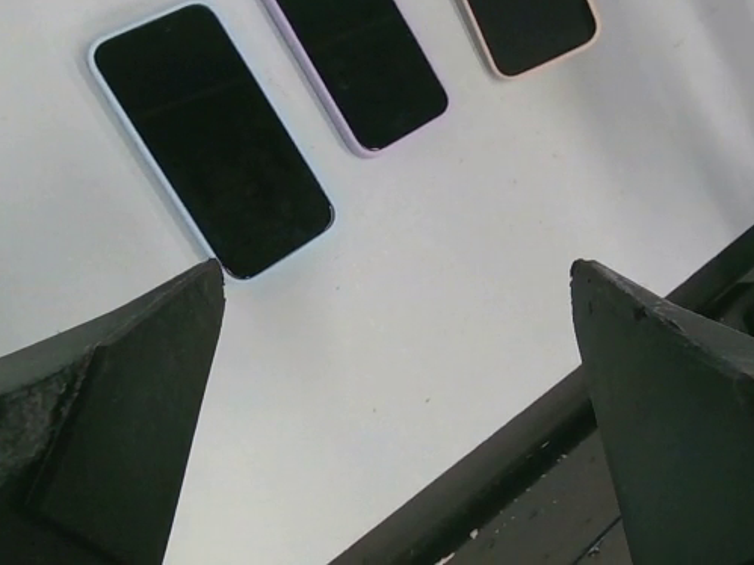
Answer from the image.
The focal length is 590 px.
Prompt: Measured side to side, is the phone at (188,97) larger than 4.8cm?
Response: Yes.

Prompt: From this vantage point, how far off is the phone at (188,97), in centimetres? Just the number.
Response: 32

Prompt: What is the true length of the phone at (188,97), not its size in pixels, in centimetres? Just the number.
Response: 15

